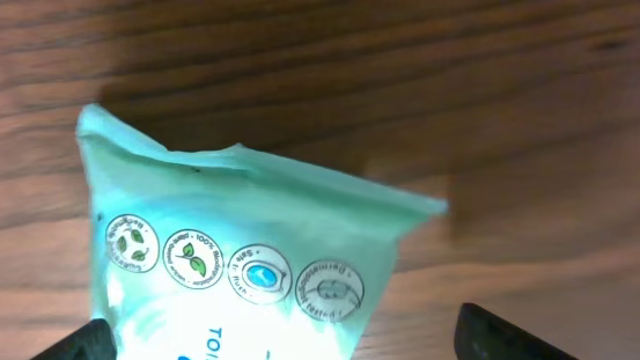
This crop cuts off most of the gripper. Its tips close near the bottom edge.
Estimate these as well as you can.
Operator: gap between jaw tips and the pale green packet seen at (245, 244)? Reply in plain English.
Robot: Straight-line range from the fingertips to the pale green packet seen at (245, 244): 2.7 centimeters.
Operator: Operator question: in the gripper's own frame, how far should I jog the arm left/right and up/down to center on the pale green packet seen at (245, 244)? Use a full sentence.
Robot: To line the gripper up with the pale green packet seen at (245, 244) in its own frame, it should move 0.7 centimeters left and 2.5 centimeters up.
